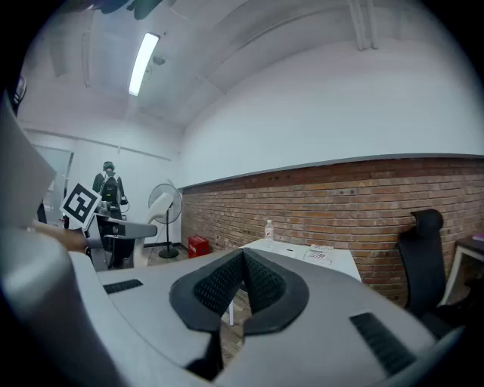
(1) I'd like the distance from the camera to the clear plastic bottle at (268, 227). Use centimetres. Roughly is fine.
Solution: Approximately 89 centimetres.
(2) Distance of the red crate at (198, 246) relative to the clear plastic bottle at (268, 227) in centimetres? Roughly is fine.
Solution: 117 centimetres
